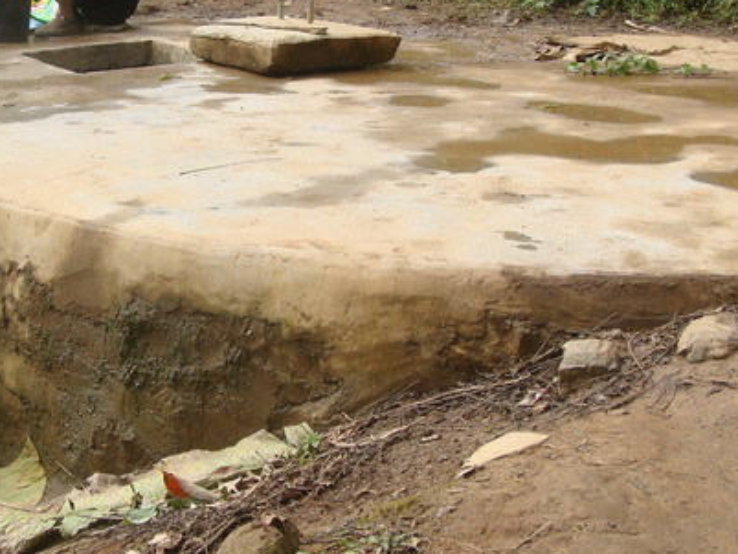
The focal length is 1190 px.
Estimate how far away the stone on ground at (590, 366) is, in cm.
257.6
